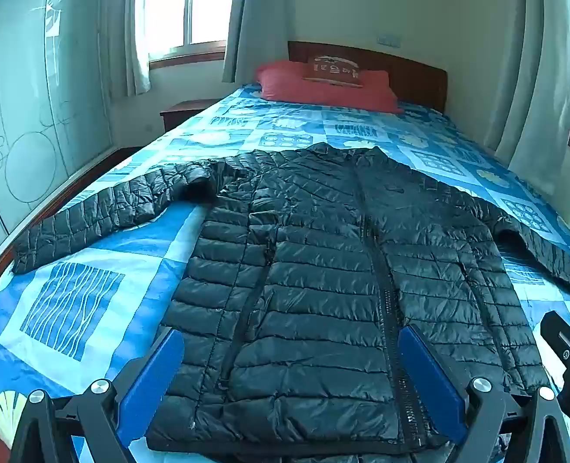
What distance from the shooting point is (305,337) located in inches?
9.69

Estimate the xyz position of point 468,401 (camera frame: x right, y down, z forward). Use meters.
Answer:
(0.053, 0.048, 0.051)

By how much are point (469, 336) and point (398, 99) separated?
183.7 centimetres

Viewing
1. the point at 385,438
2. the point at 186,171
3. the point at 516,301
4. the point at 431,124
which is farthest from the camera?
the point at 431,124

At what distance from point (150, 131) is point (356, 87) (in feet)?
5.835

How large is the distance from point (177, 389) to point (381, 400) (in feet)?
0.609

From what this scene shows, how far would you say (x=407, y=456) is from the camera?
147 mm

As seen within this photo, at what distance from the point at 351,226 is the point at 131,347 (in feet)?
1.143

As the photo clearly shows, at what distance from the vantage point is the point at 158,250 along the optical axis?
373 mm

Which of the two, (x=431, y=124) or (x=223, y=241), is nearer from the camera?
(x=223, y=241)

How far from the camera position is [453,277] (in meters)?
0.314

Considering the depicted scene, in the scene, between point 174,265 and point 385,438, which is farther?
point 174,265

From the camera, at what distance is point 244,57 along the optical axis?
1.568 m

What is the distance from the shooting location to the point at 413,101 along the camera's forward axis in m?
1.600

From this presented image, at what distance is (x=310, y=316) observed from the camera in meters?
0.267

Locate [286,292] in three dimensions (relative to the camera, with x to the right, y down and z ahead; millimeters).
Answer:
(1, 69, 295)

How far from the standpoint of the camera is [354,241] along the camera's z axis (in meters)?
0.375

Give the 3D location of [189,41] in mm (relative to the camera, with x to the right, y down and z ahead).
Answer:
(-790, -1598, 1693)

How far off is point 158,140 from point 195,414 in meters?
0.873

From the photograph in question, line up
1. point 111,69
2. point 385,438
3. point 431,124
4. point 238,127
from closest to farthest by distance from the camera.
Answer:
point 385,438 → point 238,127 → point 431,124 → point 111,69

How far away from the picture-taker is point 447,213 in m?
0.445

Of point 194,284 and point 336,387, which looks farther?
point 194,284

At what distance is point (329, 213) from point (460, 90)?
5.263 ft
